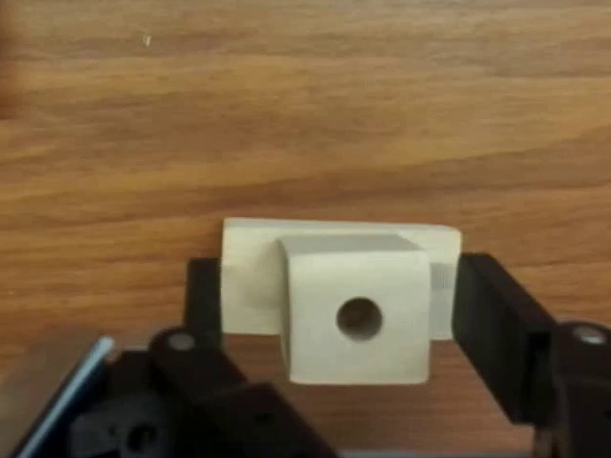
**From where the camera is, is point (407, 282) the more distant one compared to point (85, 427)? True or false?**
true

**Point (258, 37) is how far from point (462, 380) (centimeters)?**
11.2

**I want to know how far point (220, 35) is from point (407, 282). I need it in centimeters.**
8.3

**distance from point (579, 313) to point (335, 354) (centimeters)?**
8.0

